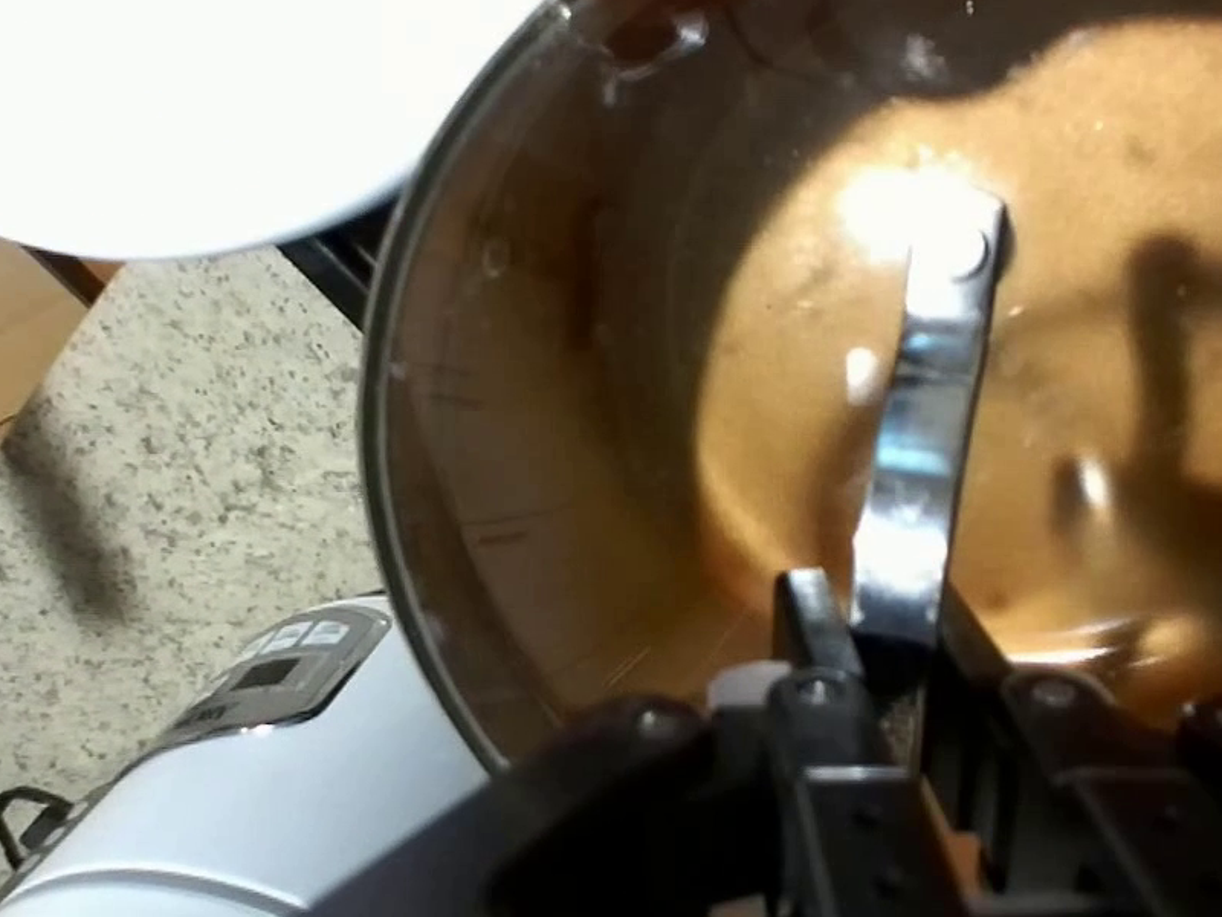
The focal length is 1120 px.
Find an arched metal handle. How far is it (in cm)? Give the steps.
Location: (927, 416)
Endpoints: (878, 418), (970, 433)
Apparent span = sqrt((970 - 878)**2 + (433 - 418)**2) = 93 px
Real span ~ 1.2 cm
Distance from the camera = focal length * real span / apparent span = 1120 * 1.2 / 93 = 14.5 cm
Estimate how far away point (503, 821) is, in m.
0.104
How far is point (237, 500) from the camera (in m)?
0.550
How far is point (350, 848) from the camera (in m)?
0.380
